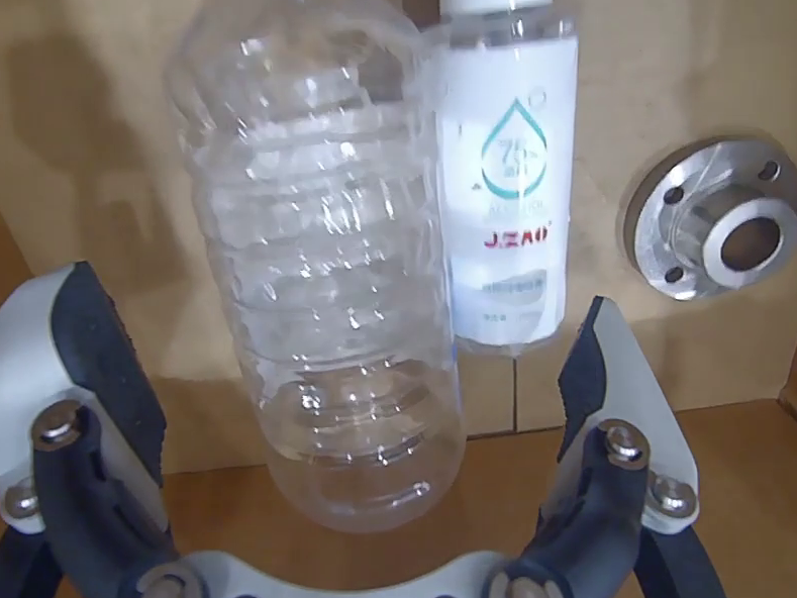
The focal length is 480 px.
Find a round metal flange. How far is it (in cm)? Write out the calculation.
Position in the image: (712, 219)
Endpoints: (695, 146), (735, 289)
Size in pixels = √((735 - 695)² + (289 - 146)²) = 148 px
Real size ≈ 4.8 cm
Depth = focal length · real size / size in pixels = 480 · 4.8 / 148 = 15.6 cm
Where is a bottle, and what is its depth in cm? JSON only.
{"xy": [505, 61], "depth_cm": 11.0}
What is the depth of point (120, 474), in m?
0.08
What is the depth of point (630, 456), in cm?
8.1
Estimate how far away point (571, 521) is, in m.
0.07
